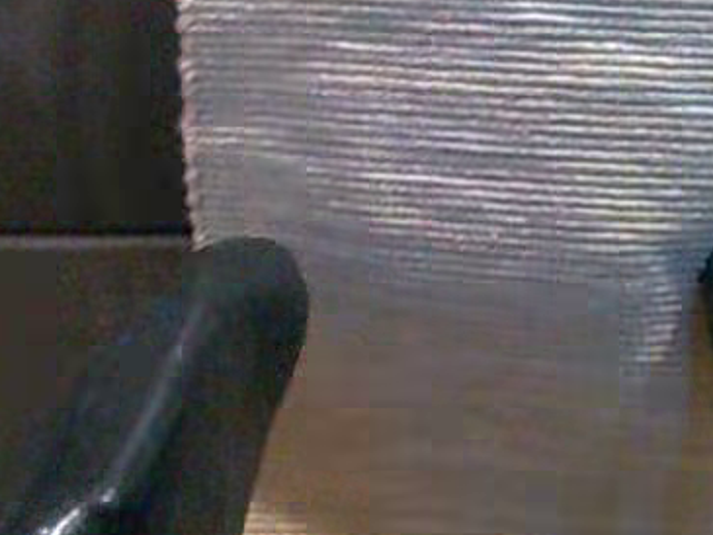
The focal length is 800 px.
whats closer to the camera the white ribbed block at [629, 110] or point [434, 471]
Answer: white ribbed block at [629, 110]
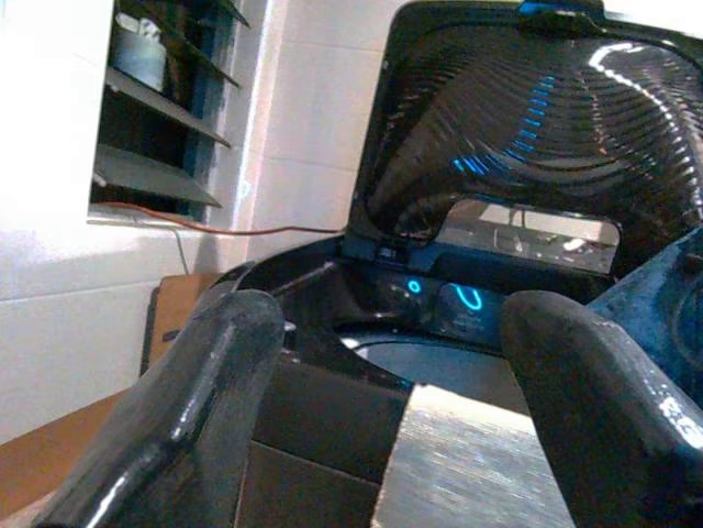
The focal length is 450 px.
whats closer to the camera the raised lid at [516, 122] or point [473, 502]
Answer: point [473, 502]
